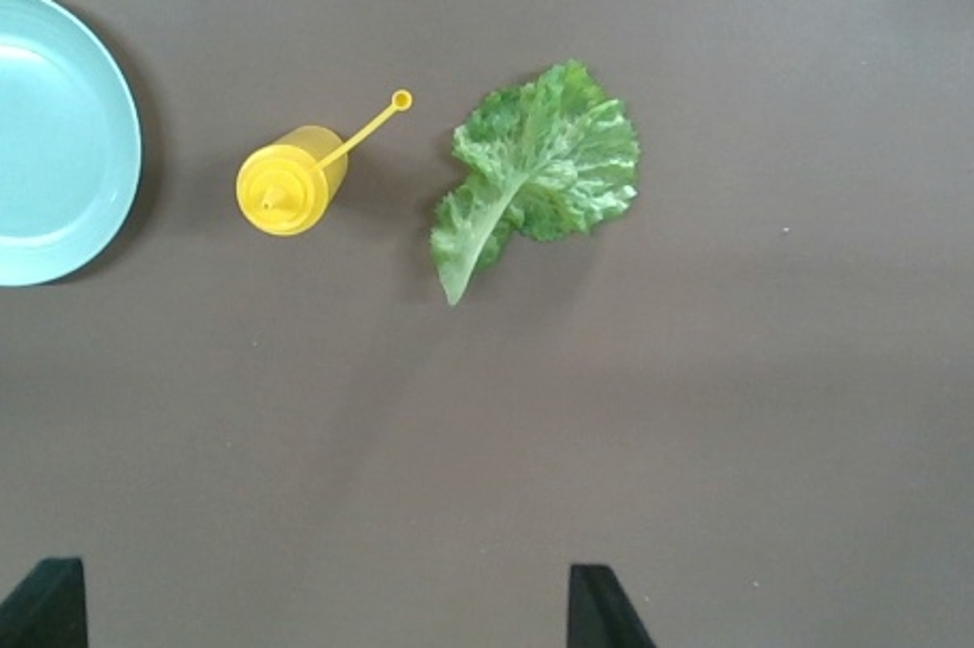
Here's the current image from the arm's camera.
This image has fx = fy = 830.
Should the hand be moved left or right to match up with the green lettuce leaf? right
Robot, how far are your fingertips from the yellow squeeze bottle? ~277 mm
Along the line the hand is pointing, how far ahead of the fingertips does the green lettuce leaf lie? ~391 mm
